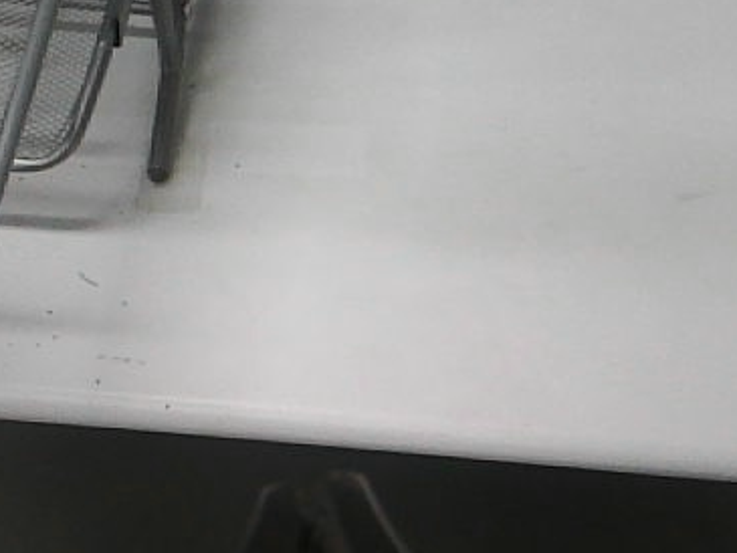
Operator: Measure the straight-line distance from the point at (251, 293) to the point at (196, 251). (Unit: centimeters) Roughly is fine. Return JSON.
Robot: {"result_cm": 3}
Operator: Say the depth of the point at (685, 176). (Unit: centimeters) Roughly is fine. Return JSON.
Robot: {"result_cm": 45}
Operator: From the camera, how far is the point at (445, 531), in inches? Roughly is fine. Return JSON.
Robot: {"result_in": 42}
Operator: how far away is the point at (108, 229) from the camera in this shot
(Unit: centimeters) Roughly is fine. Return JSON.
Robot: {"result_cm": 44}
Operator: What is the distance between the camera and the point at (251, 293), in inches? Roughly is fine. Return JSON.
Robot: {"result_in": 17}
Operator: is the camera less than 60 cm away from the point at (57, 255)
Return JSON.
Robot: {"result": true}
